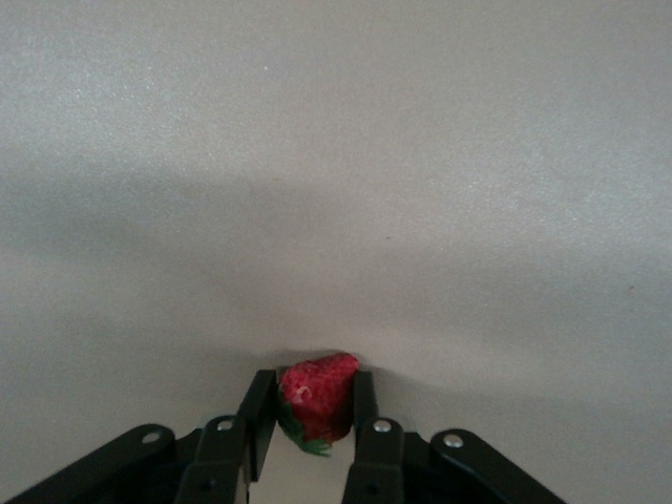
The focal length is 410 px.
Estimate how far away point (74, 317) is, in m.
0.162
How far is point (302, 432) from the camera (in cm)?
13.9
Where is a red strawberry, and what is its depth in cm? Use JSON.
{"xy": [316, 387], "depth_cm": 14.0}
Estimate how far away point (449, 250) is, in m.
0.153
